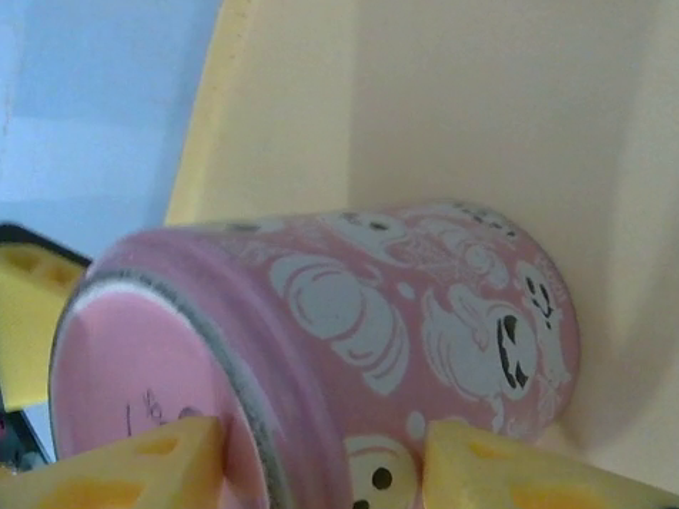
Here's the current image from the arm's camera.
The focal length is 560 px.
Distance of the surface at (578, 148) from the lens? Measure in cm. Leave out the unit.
15.9
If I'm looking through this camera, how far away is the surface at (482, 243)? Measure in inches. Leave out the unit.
5.5
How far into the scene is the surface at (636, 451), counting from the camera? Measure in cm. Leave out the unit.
15.8
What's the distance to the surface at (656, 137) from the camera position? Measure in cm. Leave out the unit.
14.7
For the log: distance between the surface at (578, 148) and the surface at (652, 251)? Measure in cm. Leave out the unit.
3.4
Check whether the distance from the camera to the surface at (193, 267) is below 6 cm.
Nope.
